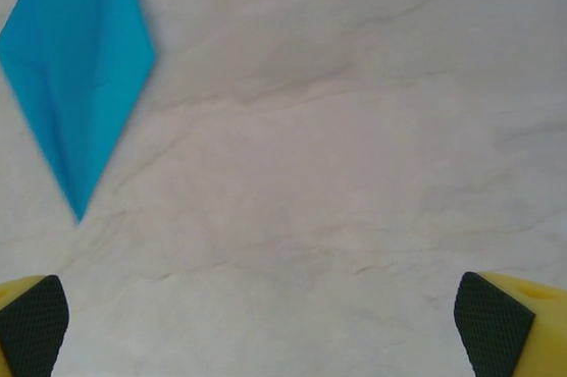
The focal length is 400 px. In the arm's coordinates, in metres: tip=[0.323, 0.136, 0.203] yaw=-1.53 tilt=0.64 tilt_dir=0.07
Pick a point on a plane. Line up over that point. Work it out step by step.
Plane: at (75, 71)
Spot straight below the gripper: (265, 244)
Error right in the image ≈ -0.135 m
Error up in the image ≈ 0.123 m
Image right, in the arm's axes = (cos(yaw), sin(yaw)) = (cos(-1.53), sin(-1.53)) = (0.041, -0.999)
Image up, in the arm's axes = (-sin(yaw), cos(yaw)) = (0.999, 0.041)
Move = error right * image right + error up * image up = -0.135 * (0.041, -0.999) + 0.123 * (0.999, 0.041) = (0.117, 0.140) m
New position = tip + move = (0.323, 0.136) + (0.117, 0.140) = (0.440, 0.276) m
Distance to move = sqrt(0.117^2 + 0.140^2) = 0.182 m
Already lined up (within 0.02 m)? 0.182 >= 0.02, so no
